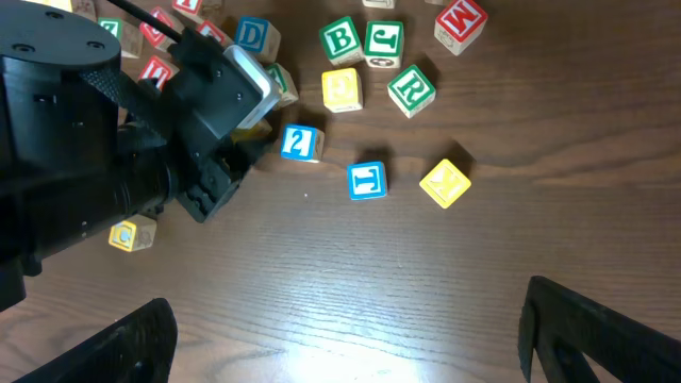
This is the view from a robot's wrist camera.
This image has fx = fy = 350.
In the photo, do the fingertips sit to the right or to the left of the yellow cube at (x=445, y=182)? left
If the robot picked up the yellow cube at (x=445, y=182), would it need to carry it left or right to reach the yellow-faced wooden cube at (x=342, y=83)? left
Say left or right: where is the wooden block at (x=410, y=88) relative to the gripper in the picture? right
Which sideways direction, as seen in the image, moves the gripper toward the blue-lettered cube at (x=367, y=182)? right
